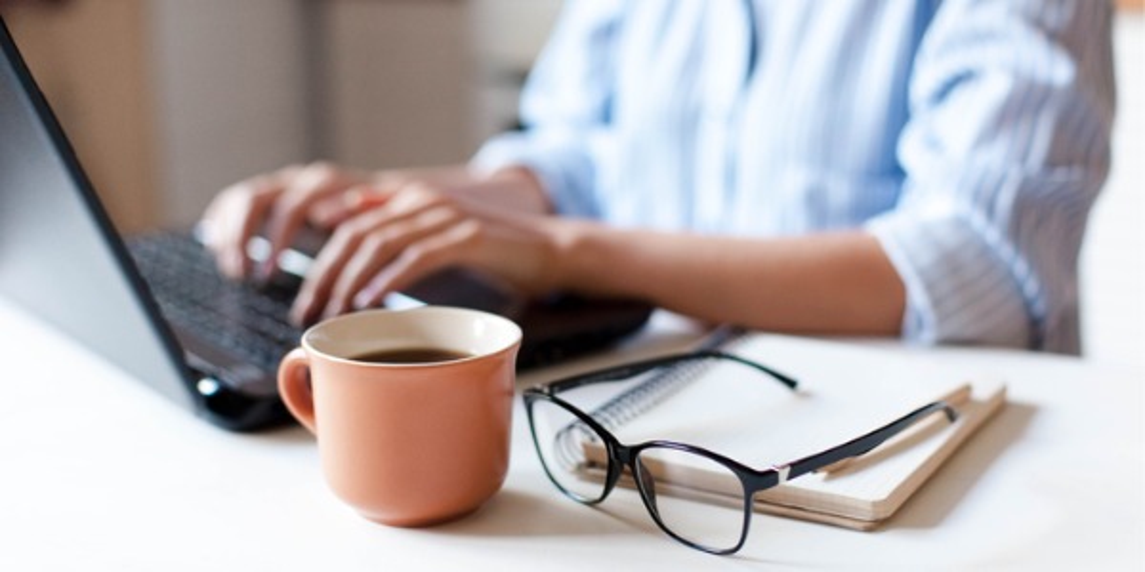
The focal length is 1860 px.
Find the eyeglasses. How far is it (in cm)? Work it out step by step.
Pixel: (665, 462)
Endpoints: (535, 443), (955, 420)
Apparent size = √((955 − 535)² + (443 − 420)²) = 421 px
Physical size ≈ 16.7 cm
Depth = focal length × physical size / apparent size = 1860 × 16.7 / 421 = 73.8 cm
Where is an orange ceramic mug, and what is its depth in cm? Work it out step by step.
Pixel: (407, 408)
Endpoints: (285, 357), (508, 450)
Apparent size = √((508 − 285)² + (450 − 357)²) = 242 px
Physical size ≈ 9.1 cm
Depth = focal length × physical size / apparent size = 1860 × 9.1 / 242 = 69.9 cm
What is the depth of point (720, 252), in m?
0.996
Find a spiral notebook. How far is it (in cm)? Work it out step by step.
Pixel: (808, 422)
Endpoints: (594, 414), (979, 426)
Apparent size = √((979 − 594)² + (426 − 414)²) = 385 px
Physical size ≈ 16.5 cm
Depth = focal length × physical size / apparent size = 1860 × 16.5 / 385 = 79.7 cm
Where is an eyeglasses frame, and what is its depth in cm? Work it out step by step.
Pixel: (735, 466)
Endpoints: (529, 431), (953, 420)
Apparent size = √((953 − 529)² + (431 − 420)²) = 424 px
Physical size ≈ 16.2 cm
Depth = focal length × physical size / apparent size = 1860 × 16.2 / 424 = 71.1 cm
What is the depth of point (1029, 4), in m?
1.002
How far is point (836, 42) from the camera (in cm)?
110.7
